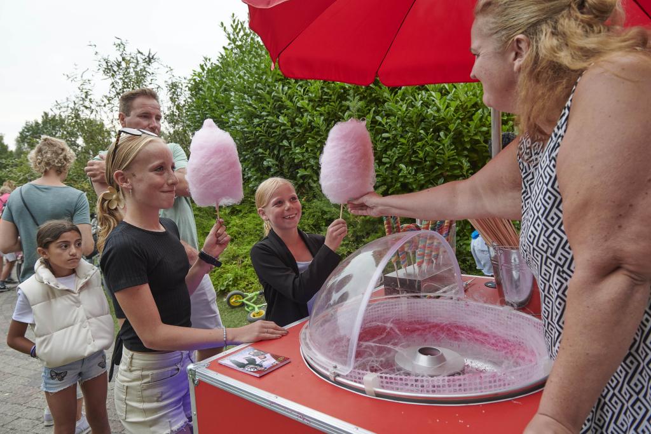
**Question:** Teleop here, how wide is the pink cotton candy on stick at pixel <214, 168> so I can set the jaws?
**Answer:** I'd put it at 0.18 m.

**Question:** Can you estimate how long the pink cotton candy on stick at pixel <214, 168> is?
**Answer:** Approximately 0.31 m.

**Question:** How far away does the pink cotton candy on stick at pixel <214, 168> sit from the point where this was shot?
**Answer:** Around 1.86 m.

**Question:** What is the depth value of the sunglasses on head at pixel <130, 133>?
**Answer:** 1.76 m, roughly.

